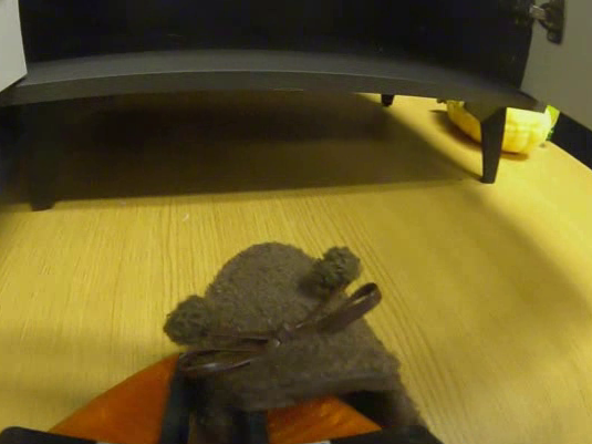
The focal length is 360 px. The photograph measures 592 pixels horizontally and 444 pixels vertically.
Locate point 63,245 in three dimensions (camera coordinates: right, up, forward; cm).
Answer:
(-17.7, -2.5, 23.0)

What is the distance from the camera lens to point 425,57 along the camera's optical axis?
14.93 inches

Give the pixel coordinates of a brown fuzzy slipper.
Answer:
(281, 319)

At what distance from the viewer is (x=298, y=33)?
406mm

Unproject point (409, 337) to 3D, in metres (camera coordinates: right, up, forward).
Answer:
(0.079, -0.086, 0.218)

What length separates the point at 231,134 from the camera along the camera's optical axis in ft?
1.336

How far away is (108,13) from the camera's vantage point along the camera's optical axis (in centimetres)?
33.5

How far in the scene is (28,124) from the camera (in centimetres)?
21.1

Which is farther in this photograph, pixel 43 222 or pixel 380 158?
pixel 380 158

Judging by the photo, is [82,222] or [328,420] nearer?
[328,420]

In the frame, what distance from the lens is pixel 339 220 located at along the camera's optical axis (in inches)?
11.98

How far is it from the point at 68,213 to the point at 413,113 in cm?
53.2

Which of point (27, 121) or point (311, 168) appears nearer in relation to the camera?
point (27, 121)

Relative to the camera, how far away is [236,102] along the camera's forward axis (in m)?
0.489

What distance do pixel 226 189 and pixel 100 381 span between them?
215 millimetres

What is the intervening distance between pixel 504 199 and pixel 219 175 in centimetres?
33.1

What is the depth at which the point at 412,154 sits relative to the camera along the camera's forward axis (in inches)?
16.81

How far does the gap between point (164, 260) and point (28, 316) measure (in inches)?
4.27
